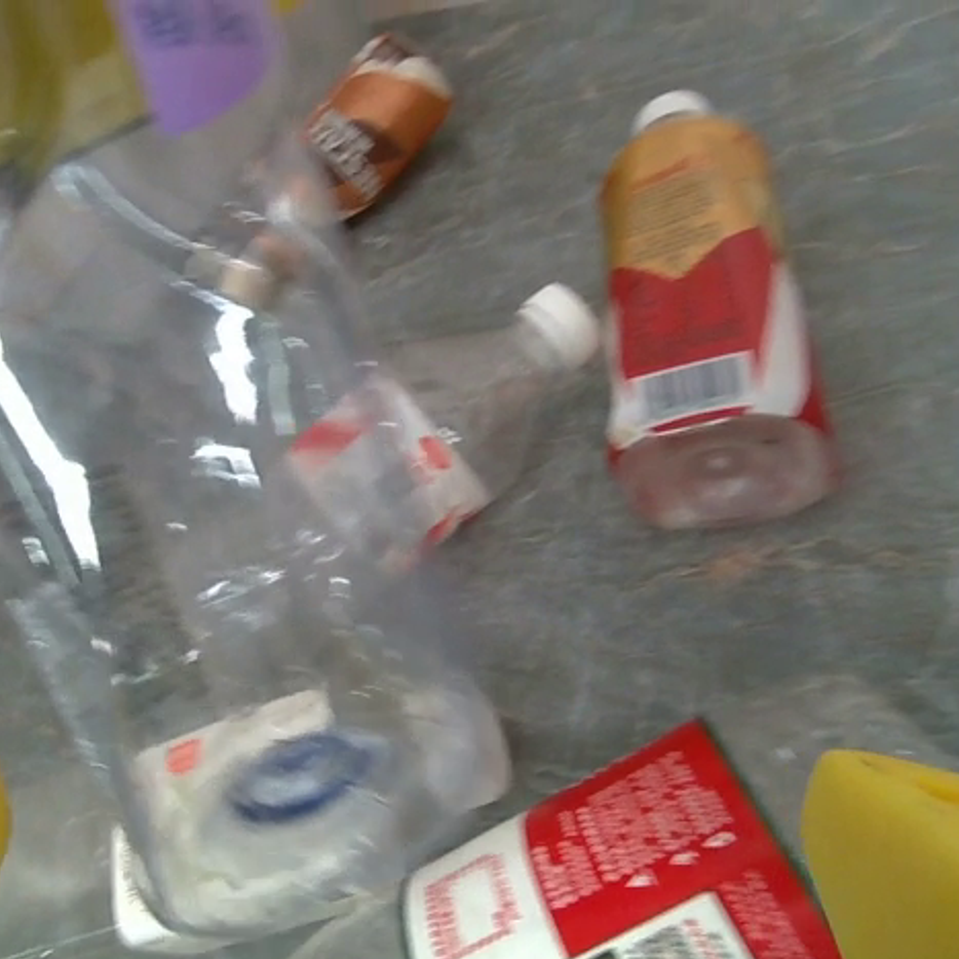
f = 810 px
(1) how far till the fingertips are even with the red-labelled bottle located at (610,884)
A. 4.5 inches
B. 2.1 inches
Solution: B
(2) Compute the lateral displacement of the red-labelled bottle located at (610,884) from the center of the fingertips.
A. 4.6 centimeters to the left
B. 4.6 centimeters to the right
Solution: B
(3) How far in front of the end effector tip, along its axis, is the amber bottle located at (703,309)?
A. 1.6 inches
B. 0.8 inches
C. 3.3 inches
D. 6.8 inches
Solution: D
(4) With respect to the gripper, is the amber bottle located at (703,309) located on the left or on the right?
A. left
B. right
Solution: B
